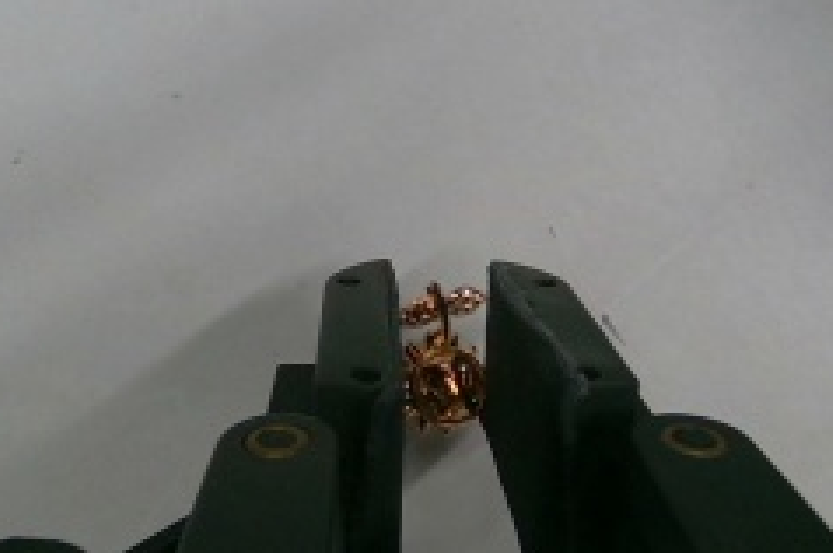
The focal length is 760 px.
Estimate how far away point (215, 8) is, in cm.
12.3
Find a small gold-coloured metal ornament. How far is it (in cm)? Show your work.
Position in the image: (442, 365)
Edge pixels: (444, 295), (444, 428)
Size in the image = 428 - 295 = 133 px
Physical size ≈ 1.8 cm
Depth = focal length * physical size / size in the image = 760 * 1.8 / 133 = 10.3 cm
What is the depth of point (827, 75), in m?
0.152
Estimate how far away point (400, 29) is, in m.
0.131
